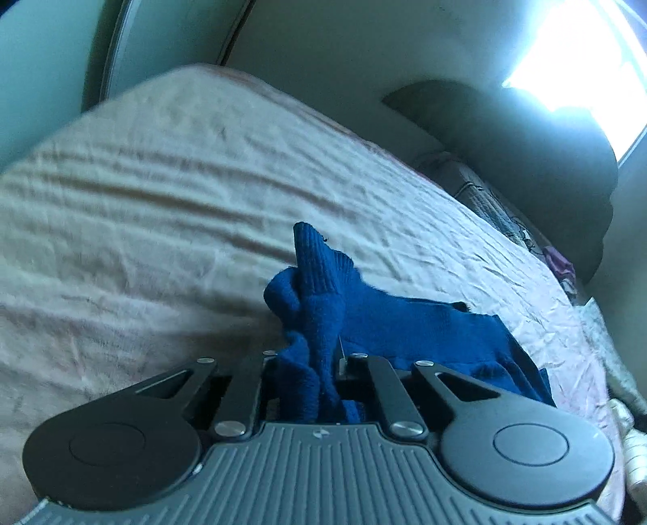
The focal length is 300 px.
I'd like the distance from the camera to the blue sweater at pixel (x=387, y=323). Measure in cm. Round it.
23 cm

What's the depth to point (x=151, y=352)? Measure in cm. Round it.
14 cm

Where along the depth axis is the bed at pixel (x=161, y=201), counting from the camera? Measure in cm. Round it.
20 cm

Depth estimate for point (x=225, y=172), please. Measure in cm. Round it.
26 cm

